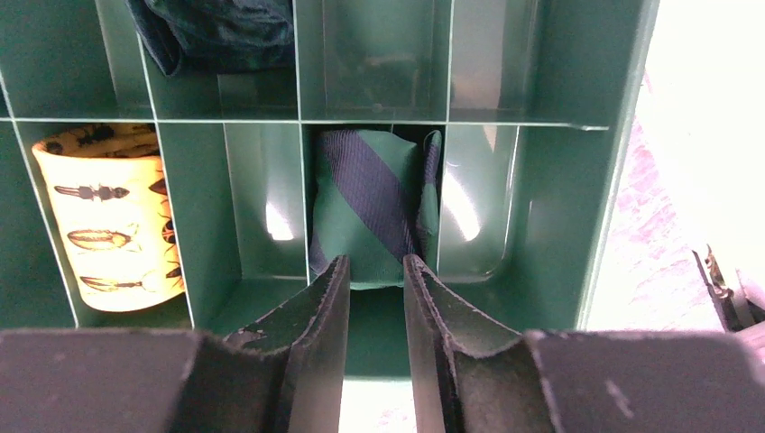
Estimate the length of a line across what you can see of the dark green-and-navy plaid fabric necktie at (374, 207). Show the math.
Actual size ~ 6.4 cm
Endpoints: (371, 287), (378, 131)
Apparent size = sqrt((378 - 371)**2 + (287 - 131)**2) = 156 px
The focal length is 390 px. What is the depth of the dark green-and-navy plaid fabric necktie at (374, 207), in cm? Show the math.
Depth = focal length * actual size / apparent size = 390 * 6.4 / 156 = 16.0 cm
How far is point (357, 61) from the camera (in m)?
0.211
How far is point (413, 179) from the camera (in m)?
0.164
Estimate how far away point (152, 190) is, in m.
0.169
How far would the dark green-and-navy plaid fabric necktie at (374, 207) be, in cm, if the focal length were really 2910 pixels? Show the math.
Depth = focal length * actual size / apparent size = 2910 * 6.4 / 156 = 119.4 cm
